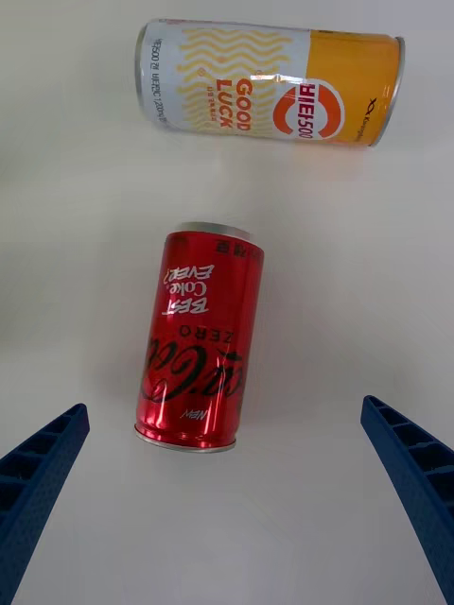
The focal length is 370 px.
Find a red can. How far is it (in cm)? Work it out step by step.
Location: (199, 337)
Edges: (182, 447), (217, 233)
Span in pixels = √((217 - 182)² + (447 - 233)²) = 217 px
Real span ≈ 9.7 cm
Depth = focal length × real span / span in pixels = 370 × 9.7 / 217 = 16.5 cm
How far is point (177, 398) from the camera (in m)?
0.165
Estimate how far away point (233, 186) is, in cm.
22.9
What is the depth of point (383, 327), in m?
0.214
